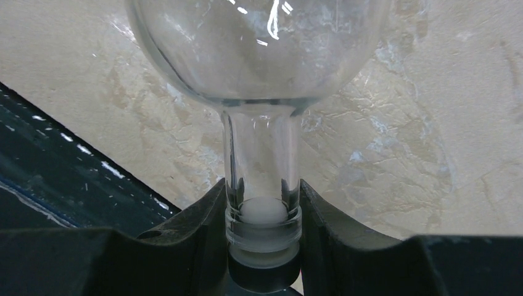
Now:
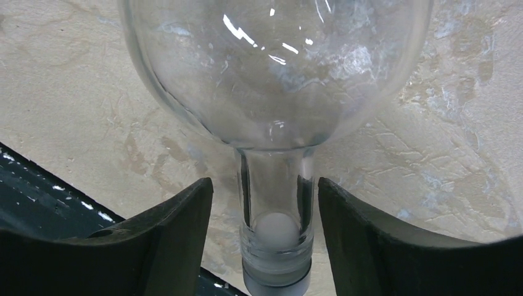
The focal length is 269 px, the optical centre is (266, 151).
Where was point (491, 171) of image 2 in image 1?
[427, 119]
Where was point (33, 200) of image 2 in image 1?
[12, 130]
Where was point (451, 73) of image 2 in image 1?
[395, 28]
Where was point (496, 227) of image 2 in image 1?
[430, 171]
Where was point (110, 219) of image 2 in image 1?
[89, 152]
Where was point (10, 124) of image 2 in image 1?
out of view
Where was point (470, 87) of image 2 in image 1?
[410, 43]
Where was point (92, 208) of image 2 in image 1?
[71, 140]
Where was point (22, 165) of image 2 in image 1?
[3, 93]
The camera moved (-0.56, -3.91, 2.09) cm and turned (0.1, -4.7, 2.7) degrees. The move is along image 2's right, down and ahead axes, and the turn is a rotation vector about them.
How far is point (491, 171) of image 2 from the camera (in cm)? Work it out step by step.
Same point in image 1: (427, 119)
Lens distortion: small
Corrected for the turn = (427, 119) rotated by (-0.1, 4.7, -2.7) degrees = (457, 109)
Shift in y = 109 - 171 = -62 px
Pixels from centre = 109 - 151 = -42 px
Depth = (focal length * move down - pixels from centre * move ahead) / shift = (269 * (-3.91) - (-42) * 2.09) / (-62) = (-1051.79 - (-87.78)) / (-62) = -964.01 / (-62) = 15.5 cm
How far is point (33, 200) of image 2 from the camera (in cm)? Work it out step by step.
Same point in image 1: (12, 130)
Lens distortion: small
Corrected for the turn = (12, 130) rotated by (-0.1, 4.7, -2.7) degrees = (50, 143)
Shift in y = 143 - 200 = -57 px
Pixels from centre = 143 - 151 = -8 px
Depth = (focal length * move down - pixels from centre * move ahead) / shift = (269 * (-3.91) - (-8) * 2.09) / (-57) = (-1051.79 - (-16.72)) / (-57) = -1035.07 / (-57) = 18.2 cm
